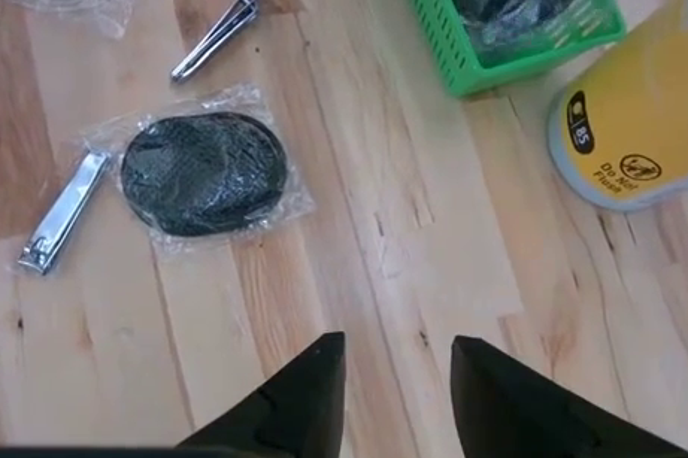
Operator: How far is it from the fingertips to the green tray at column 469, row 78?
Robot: 237 mm
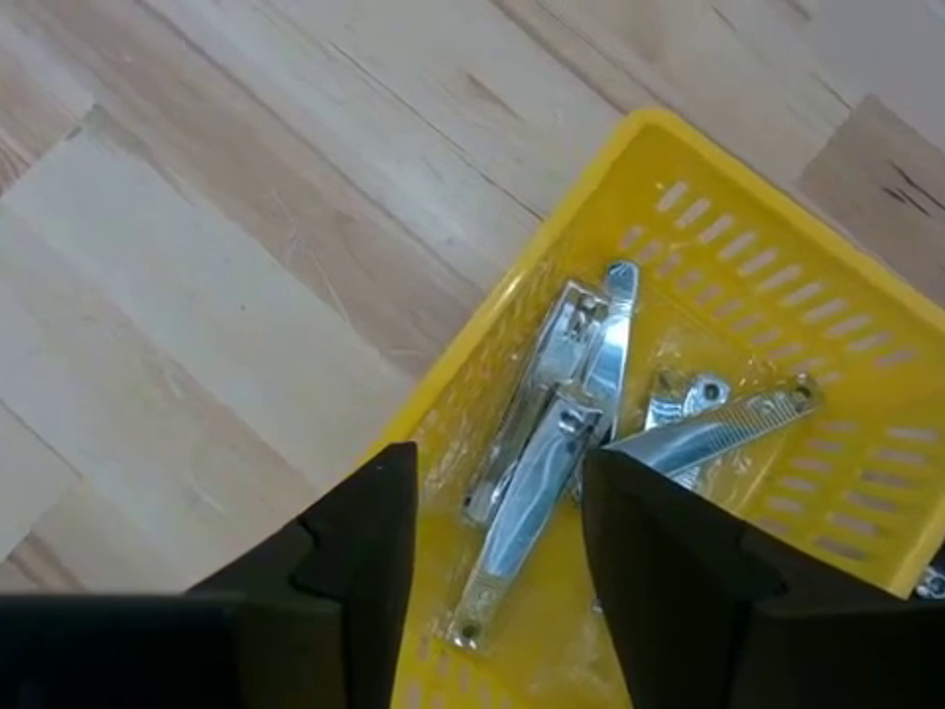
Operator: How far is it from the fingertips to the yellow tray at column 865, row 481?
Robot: 118 mm
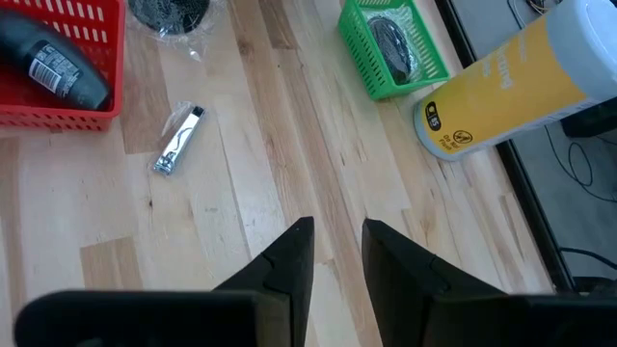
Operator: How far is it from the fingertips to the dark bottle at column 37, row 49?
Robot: 272 mm
